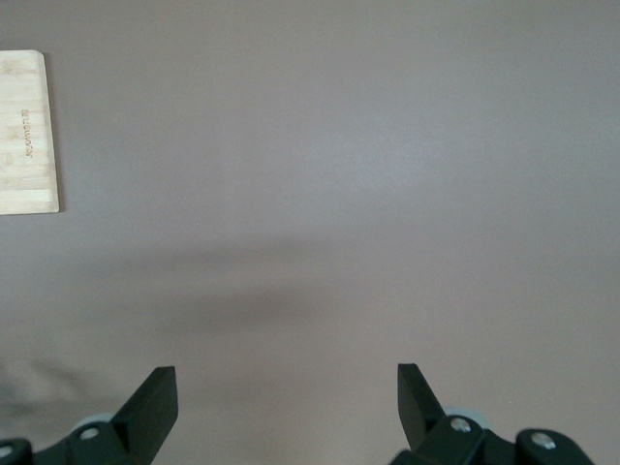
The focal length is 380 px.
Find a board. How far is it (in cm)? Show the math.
Position in the image: (29, 189)
Opposite edges: (29, 50), (29, 212)
Apparent size = 212 - 50 = 162 px
Real size: about 23.8 cm
Distance = focal length * real size / apparent size = 380 * 23.8 / 162 = 55.8 cm
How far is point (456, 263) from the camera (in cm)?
58.0
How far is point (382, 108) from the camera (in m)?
0.560
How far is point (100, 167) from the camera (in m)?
0.573
